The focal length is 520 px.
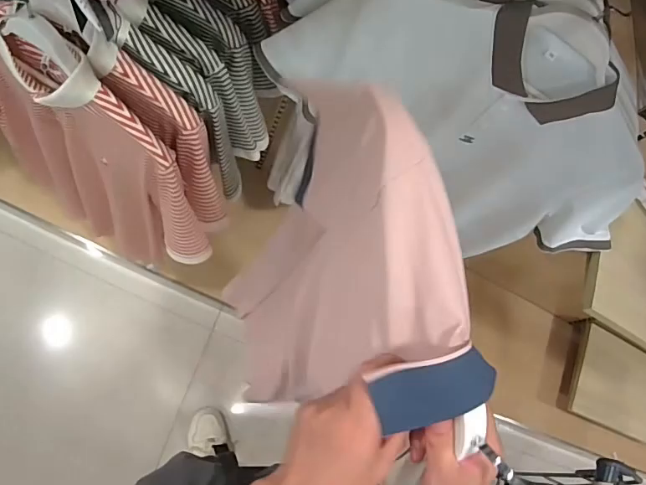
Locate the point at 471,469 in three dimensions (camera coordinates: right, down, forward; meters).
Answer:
(0.108, 0.161, 0.332)

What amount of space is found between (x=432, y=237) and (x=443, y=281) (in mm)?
31

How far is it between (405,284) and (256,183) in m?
1.096

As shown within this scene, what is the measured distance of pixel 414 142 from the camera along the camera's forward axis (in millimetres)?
353

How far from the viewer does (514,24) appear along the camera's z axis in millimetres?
494

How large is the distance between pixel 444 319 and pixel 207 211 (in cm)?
48.6

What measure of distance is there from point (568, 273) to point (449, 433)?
1.444 meters

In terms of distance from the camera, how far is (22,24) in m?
0.500

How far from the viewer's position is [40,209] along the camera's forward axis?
4.016ft

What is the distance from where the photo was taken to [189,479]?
58.3 centimetres

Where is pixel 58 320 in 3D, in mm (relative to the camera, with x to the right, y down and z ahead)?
(-719, 203, 1255)

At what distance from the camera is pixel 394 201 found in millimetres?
351

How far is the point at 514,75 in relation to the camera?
0.548 meters

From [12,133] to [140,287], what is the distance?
0.623 m

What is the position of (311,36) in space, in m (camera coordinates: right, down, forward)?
(-0.013, -0.267, 0.628)

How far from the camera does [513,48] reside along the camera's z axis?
1.696ft

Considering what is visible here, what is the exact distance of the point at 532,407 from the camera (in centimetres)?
150.7
